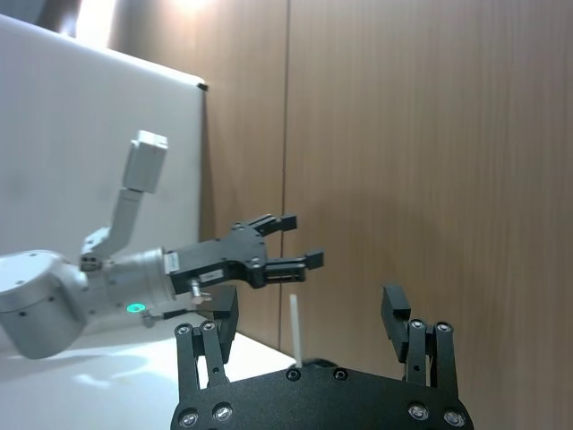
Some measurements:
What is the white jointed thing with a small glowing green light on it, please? A robot arm.
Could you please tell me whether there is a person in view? No, there isn't.
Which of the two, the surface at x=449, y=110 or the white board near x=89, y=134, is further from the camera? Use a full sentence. Between the surface at x=449, y=110 and the white board near x=89, y=134, the one lying at greater depth is the white board near x=89, y=134.
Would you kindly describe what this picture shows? A white robot arm with a dark gripper reaches in from the left in front of wood-grain panels, with the black jaws of another gripper in the foreground.
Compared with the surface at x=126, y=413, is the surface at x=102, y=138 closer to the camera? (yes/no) No
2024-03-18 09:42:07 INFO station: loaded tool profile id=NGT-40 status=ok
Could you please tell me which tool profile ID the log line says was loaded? The loaded tool profile ID was NGT-40.
